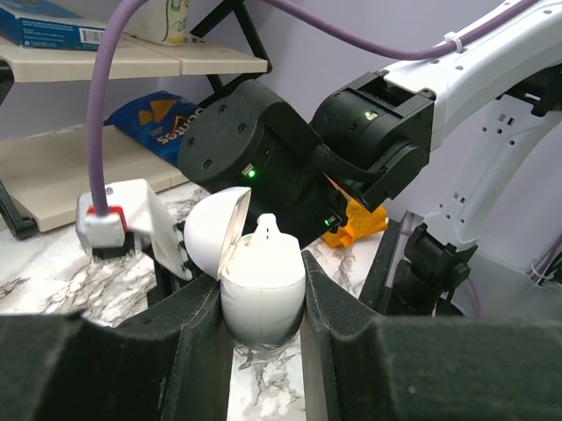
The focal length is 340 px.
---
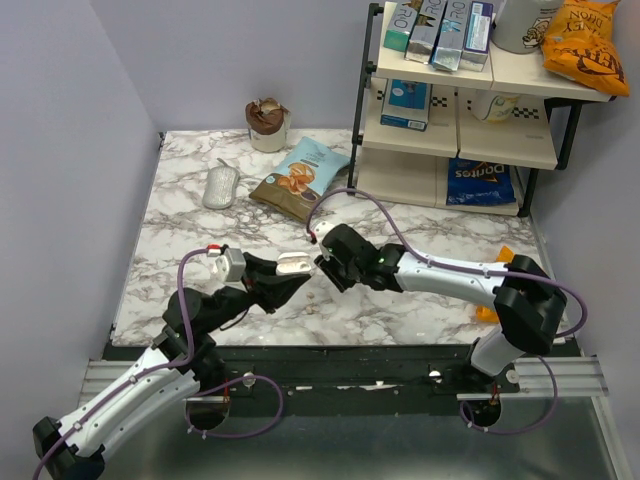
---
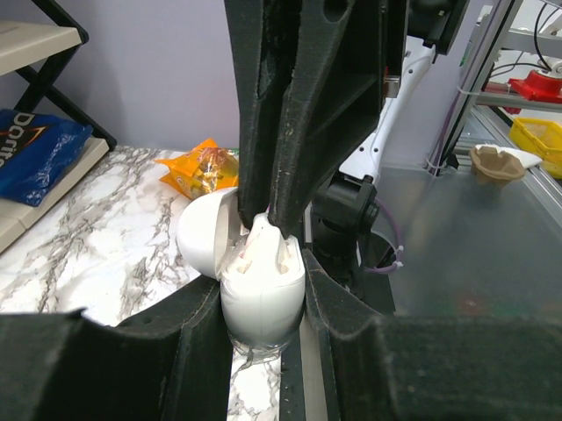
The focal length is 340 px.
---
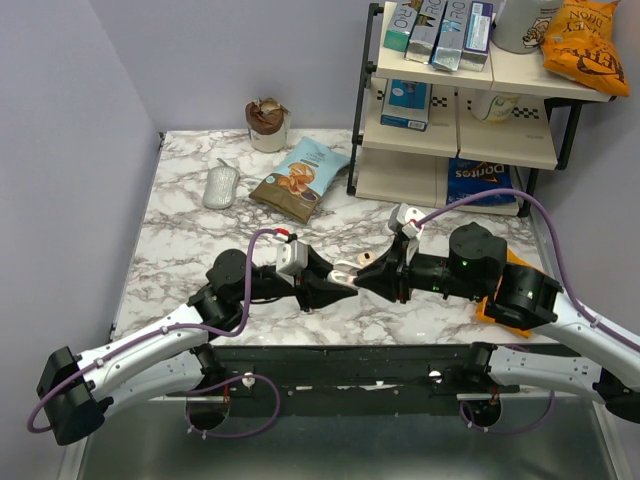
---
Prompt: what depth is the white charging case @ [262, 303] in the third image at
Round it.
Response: ~4 inches

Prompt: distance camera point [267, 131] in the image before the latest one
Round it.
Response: ~5 inches

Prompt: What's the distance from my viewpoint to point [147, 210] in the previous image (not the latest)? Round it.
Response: ~23 inches

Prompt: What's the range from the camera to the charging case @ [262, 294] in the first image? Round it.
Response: ~4 inches

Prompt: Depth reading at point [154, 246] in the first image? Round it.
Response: ~9 inches

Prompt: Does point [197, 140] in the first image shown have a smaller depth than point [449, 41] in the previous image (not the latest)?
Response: Yes

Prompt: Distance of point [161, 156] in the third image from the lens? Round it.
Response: ~28 inches

